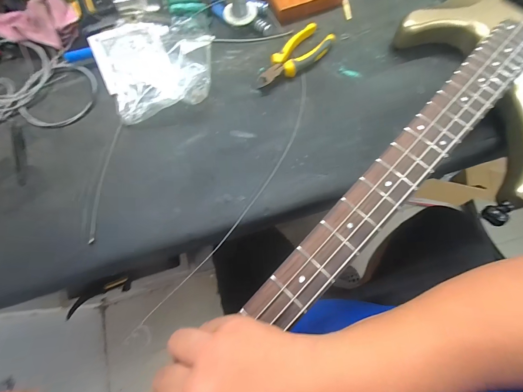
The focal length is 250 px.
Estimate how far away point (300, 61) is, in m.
0.378
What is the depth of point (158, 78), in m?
0.358
